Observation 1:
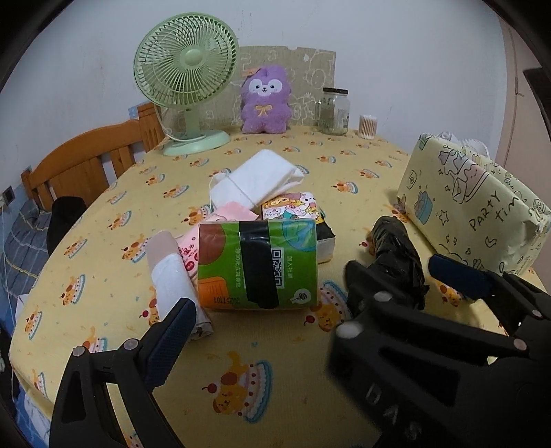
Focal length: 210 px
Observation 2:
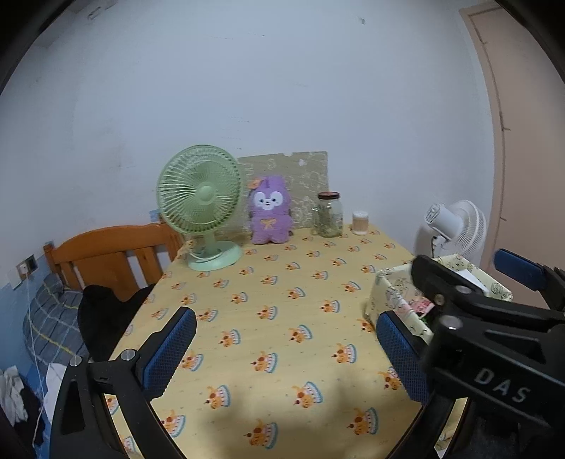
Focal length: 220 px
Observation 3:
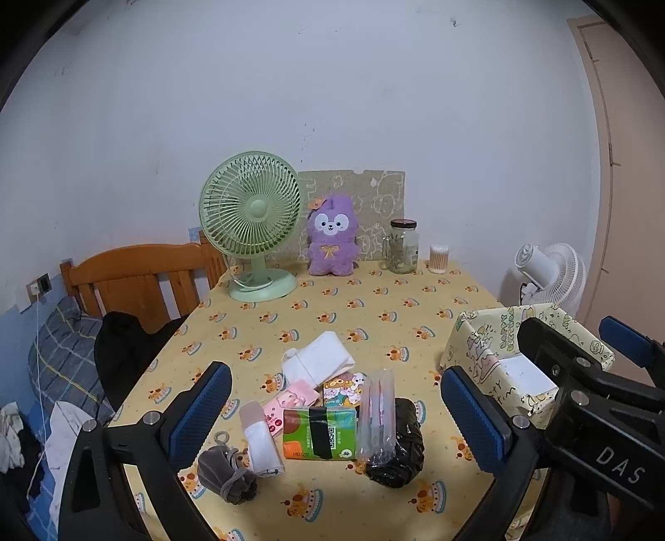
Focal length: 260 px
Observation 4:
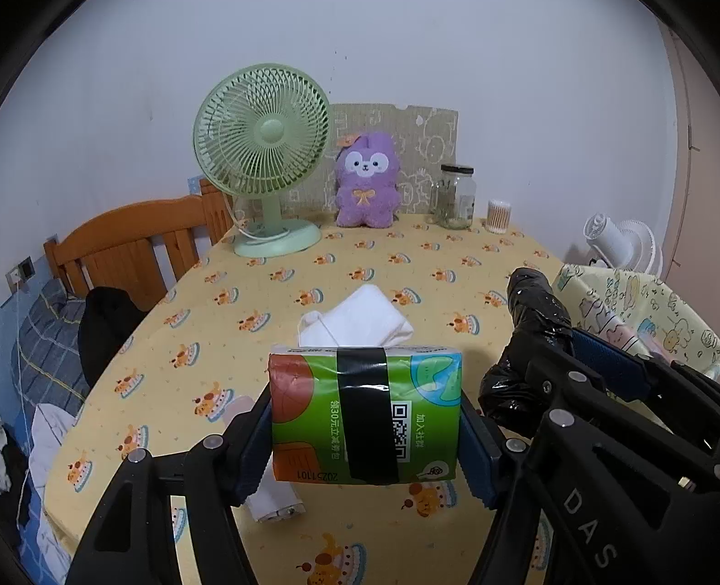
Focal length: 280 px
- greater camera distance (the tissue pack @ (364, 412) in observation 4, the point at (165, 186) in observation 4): The point at (165, 186) in observation 4.
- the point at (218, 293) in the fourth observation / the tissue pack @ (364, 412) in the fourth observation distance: 34 centimeters.
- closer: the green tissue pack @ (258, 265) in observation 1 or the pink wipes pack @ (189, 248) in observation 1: The green tissue pack.
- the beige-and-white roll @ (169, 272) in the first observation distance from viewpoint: 13 centimeters.
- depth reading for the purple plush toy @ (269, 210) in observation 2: 67 centimeters.
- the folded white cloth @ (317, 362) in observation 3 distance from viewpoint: 31 centimeters.
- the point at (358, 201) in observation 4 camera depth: 55 centimeters.
